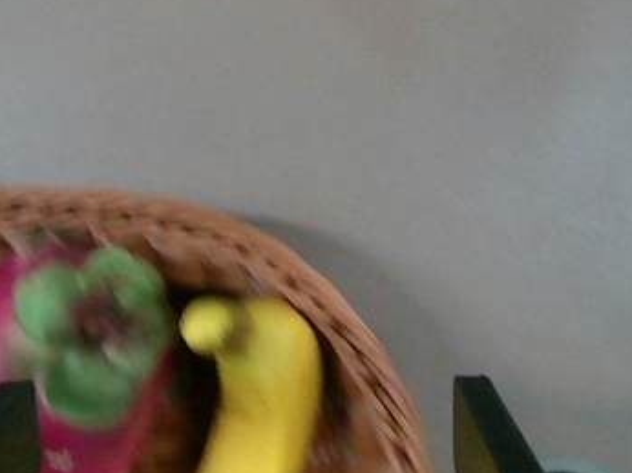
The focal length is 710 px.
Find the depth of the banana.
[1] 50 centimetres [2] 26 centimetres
[2] 26 centimetres
